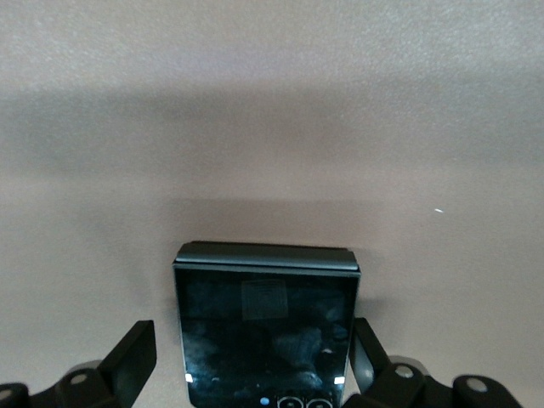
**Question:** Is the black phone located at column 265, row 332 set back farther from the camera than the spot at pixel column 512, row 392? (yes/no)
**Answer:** no

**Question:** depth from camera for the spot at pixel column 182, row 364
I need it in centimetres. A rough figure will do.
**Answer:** The camera is separated from the spot at pixel column 182, row 364 by 16 centimetres.

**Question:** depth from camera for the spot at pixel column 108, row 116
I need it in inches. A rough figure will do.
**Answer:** The spot at pixel column 108, row 116 has a depth from the camera of 5 inches.

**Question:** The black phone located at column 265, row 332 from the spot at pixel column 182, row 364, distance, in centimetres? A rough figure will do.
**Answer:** distance from the black phone located at column 265, row 332 to the spot at pixel column 182, row 364 is roughly 6 centimetres

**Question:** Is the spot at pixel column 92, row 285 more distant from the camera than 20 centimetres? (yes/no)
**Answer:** no

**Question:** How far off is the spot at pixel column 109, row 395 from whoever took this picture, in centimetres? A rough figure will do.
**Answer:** The depth of the spot at pixel column 109, row 395 is 9 centimetres.

